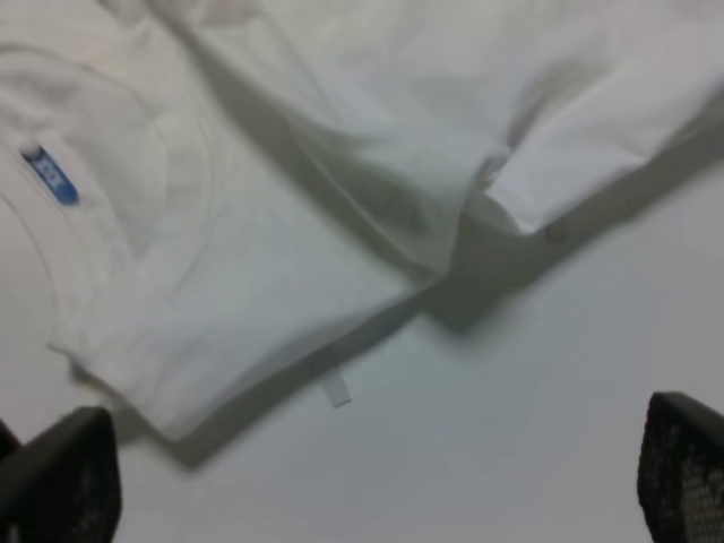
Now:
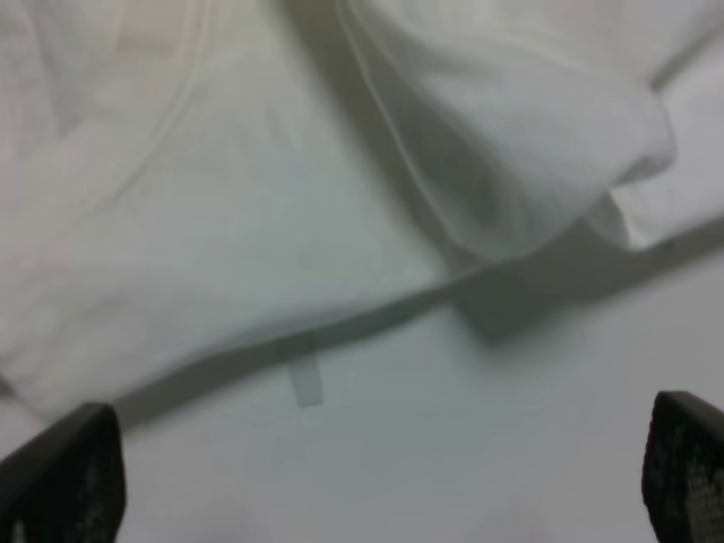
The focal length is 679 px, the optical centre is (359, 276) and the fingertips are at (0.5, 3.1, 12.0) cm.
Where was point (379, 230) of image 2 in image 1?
[357, 266]
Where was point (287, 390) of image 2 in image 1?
[323, 400]
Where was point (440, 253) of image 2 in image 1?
[403, 272]
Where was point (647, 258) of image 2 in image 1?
[549, 250]
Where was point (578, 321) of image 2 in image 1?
[515, 305]
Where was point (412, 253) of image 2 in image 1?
[385, 277]
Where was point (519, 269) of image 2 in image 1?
[464, 276]
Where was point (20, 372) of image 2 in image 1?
[142, 401]
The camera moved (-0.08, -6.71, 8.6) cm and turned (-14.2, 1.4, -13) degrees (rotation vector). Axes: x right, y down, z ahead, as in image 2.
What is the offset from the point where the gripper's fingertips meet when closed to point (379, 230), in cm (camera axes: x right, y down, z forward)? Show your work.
Same point in image 1: (357, 266)
Lens distortion: small
With the camera's turn undone = (357, 266) rotated by (14.2, -1.4, 13) degrees = (362, 93)
Parallax in y = 93 − 230 = -137 px
Pixels from centre = 93 − 276 = -183 px
Depth = (focal length × move down − pixels from centre × move ahead) / parallax = (679 × (-6.71) − (-183) × 8.6) / (-137) = (-4556.09 − (-1573.8)) / (-137) = -2982.29 / (-137) = 21.8 cm
Right of the camera = (x − centre x) × depth / focal length = (379 − 359) × 21.8 / 679 = 0.6 cm
Down from the camera = (y − centre y) × depth / focal length = (230 − 276) × 21.8 / 679 = -1.5 cm
Offset = (right, down, depth) − fingertips = (0.6, -1.5, 21.8) − (0.5, 3.1, 12.0) = (0.1, -4.6, 9.8) cm
Between the fingers? no
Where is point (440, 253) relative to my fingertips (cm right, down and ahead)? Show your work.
Same point in image 1: (403, 272)
Lens distortion: small
With the camera's turn undone = (403, 272) rotated by (14.2, -1.4, 13) degrees = (407, 110)
Parallax in y = 110 − 253 = -143 px
Pixels from centre = 110 − 276 = -166 px
Depth = (focal length × move down − pixels from centre × move ahead) / parallax = (679 × (-6.71) − (-166) × 8.6) / (-143) = (-4556.09 − (-1427.6)) / (-143) = -3128.49 / (-143) = 21.9 cm
Right of the camera = (x − centre x) × depth / focal length = (440 − 359) × 21.9 / 679 = 2.6 cm
Down from the camera = (y − centre y) × depth / focal length = (253 − 276) × 21.9 / 679 = -0.7 cm
Offset = (right, down, depth) − fingertips = (2.6, -0.7, 21.9) − (0.5, 3.1, 12.0) = (2.1, -3.8, 9.9) cm
Between the fingers? no
